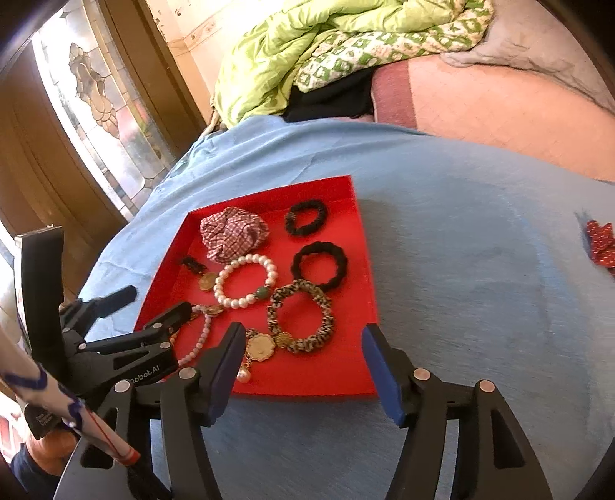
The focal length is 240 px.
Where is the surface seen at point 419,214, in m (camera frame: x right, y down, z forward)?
(0.132, -0.058, 0.241)

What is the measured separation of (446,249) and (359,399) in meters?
0.16

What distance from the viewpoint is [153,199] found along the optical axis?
1.629 feet

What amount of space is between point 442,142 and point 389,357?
0.44 meters

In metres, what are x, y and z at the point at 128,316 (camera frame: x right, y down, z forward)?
(-0.244, 0.071, 0.260)

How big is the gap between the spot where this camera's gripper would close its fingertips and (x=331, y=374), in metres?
0.06

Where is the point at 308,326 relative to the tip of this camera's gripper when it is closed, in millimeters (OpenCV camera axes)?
(3, 14, 61)

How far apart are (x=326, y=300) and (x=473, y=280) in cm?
13.6

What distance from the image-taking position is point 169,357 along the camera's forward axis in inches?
4.70

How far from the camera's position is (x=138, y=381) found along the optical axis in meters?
0.10

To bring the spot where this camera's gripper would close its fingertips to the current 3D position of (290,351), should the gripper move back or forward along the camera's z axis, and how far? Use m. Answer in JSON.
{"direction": "forward", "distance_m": 0.052}

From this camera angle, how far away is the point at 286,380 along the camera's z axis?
16.6cm

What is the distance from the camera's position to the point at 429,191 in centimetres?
26.2

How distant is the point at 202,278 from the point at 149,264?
0.15 m

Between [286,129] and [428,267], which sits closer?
[428,267]

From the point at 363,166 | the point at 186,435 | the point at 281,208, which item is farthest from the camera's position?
the point at 363,166

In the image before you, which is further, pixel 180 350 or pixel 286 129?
pixel 286 129

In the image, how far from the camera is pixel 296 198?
292 mm

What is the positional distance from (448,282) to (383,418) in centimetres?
12.6

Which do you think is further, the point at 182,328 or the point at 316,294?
the point at 182,328

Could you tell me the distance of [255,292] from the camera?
0.22m

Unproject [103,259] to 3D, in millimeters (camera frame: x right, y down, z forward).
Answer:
(-445, -14, 389)

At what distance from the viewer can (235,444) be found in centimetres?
13.9

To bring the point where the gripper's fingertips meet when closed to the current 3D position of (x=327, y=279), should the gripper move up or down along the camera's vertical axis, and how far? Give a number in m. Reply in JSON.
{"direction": "up", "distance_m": 0.024}

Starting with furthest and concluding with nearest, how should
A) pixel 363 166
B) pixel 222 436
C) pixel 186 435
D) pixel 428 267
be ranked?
pixel 363 166 → pixel 428 267 → pixel 222 436 → pixel 186 435

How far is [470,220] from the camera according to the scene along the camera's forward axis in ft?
0.70

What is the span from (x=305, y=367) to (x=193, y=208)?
0.34 m
